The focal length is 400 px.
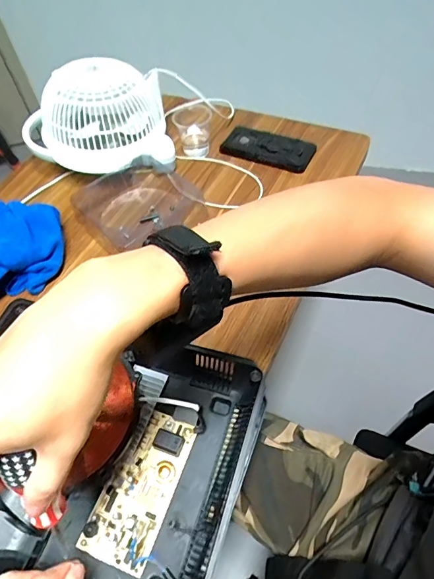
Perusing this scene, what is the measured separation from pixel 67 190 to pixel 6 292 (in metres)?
0.25

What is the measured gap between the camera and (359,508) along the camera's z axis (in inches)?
21.17

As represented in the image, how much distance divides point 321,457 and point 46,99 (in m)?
0.76

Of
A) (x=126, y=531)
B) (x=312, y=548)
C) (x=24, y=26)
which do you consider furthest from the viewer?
(x=24, y=26)

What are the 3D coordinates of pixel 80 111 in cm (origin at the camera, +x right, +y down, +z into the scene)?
(-23.2, -30.4, 68.7)

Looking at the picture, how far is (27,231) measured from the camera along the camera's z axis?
0.60m

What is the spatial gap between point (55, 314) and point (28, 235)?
1.438 feet

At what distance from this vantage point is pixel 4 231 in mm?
589

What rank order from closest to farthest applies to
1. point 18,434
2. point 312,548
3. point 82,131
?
point 18,434 → point 312,548 → point 82,131

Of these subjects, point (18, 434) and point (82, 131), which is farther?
point (82, 131)

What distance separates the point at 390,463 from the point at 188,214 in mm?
493

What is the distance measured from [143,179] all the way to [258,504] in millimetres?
587

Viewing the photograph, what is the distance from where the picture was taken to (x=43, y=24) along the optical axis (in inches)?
65.83

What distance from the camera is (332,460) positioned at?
0.56 meters

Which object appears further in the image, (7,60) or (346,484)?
(7,60)

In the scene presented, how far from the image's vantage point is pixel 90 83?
691 mm

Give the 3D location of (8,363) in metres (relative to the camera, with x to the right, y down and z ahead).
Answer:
(-0.113, 0.040, 0.218)

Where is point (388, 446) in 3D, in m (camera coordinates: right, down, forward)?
(0.309, 0.283, 0.724)

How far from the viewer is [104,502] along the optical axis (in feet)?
1.33

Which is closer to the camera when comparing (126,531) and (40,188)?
(126,531)

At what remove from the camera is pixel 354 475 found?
54.8 cm

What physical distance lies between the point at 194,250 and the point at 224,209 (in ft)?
1.59

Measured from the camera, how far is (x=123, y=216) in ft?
2.28
